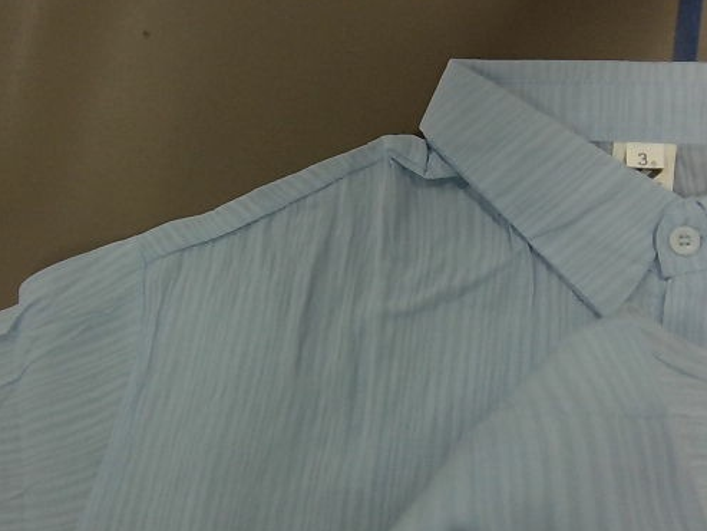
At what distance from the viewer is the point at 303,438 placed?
0.972ft

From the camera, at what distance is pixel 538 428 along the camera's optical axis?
0.227 meters

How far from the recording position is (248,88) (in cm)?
34.2

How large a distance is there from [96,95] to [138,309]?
4.96 inches

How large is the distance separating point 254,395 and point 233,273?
0.195 feet

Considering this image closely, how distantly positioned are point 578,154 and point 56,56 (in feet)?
0.949

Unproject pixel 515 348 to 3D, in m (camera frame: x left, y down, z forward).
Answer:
(-0.069, 0.035, 0.290)

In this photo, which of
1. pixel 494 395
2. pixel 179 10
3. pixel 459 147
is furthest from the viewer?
pixel 179 10

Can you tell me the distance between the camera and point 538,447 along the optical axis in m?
0.223

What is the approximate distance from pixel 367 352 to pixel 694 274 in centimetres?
14.1

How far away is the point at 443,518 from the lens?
202mm

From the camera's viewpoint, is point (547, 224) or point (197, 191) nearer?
point (547, 224)

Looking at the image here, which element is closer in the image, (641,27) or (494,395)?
(494,395)

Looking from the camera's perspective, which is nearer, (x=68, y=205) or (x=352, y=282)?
(x=352, y=282)

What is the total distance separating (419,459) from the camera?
28.6cm

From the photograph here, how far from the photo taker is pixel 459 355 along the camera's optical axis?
0.966 feet

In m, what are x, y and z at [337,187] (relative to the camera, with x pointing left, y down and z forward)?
(0.008, -0.038, 0.321)

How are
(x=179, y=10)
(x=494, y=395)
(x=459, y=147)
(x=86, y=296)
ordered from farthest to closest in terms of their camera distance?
1. (x=179, y=10)
2. (x=86, y=296)
3. (x=459, y=147)
4. (x=494, y=395)

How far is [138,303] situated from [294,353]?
8.5cm

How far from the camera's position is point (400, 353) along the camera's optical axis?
0.299 m

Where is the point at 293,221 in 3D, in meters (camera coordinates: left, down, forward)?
(0.029, -0.021, 0.322)

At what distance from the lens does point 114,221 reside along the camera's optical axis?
1.116ft

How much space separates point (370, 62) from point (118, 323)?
7.18 inches
